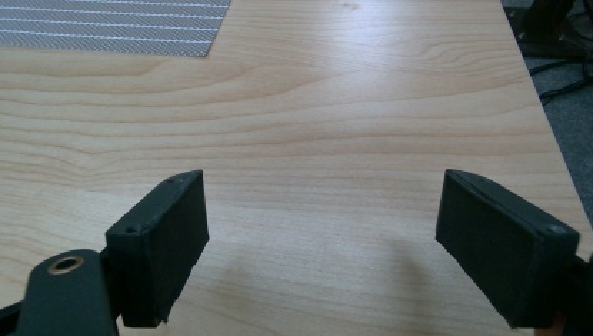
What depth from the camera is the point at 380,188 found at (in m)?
0.130

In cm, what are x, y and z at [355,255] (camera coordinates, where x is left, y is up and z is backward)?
(-2.2, -3.3, -11.6)

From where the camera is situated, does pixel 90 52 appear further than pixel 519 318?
Yes

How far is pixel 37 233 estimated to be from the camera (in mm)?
124

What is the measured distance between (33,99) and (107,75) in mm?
39

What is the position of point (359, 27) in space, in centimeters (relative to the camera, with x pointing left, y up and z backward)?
(-3.8, 8.5, -18.7)

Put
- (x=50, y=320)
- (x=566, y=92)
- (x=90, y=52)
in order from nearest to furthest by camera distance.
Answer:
(x=50, y=320) → (x=90, y=52) → (x=566, y=92)

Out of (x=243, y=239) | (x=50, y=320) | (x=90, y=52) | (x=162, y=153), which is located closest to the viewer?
(x=50, y=320)

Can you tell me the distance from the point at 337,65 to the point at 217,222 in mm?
106

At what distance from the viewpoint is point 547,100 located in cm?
108.3

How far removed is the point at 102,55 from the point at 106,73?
19 millimetres

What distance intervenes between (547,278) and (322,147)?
0.310ft

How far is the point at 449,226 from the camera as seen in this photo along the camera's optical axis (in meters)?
0.089

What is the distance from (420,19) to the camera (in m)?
0.190

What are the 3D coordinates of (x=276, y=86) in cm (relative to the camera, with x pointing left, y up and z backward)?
(1.0, 4.3, -16.3)

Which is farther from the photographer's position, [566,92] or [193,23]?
[566,92]

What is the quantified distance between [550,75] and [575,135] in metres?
0.315

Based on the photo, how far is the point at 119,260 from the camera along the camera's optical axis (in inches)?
2.45

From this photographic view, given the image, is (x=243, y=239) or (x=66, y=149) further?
(x=66, y=149)

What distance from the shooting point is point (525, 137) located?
0.142 metres

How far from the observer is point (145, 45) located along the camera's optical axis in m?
0.185

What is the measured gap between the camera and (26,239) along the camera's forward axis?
0.123 metres

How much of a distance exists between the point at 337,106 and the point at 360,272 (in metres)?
0.080
